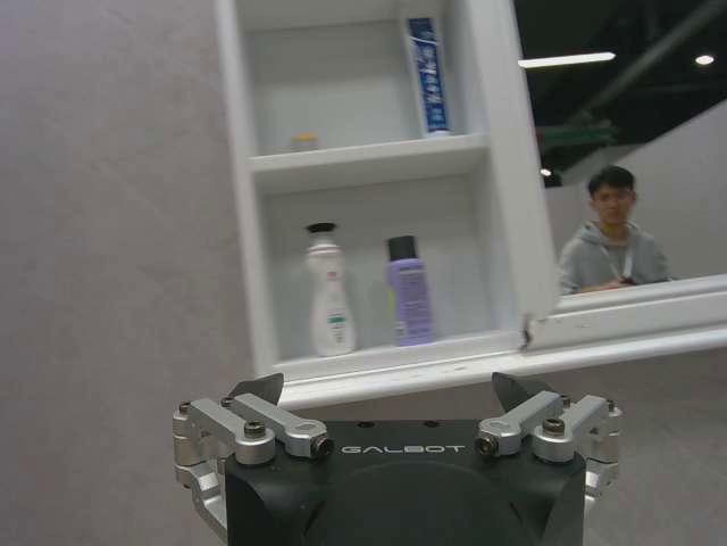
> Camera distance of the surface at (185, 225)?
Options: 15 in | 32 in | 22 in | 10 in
22 in
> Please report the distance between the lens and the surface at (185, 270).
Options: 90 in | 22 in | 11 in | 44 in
22 in
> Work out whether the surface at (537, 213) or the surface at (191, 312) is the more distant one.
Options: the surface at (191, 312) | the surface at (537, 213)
the surface at (191, 312)
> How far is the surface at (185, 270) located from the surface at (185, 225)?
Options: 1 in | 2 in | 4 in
2 in
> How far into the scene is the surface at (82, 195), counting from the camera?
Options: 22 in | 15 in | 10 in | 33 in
22 in
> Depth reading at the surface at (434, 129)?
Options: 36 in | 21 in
21 in
